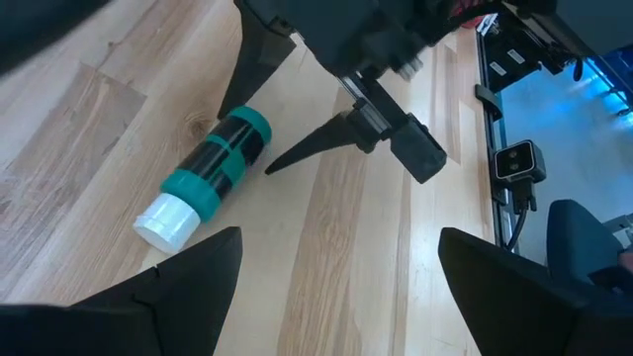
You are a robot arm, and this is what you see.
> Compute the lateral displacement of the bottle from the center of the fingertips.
left: 71 mm
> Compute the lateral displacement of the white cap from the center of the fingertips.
left: 90 mm
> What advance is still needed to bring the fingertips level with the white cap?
51 mm
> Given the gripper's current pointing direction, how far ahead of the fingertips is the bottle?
74 mm
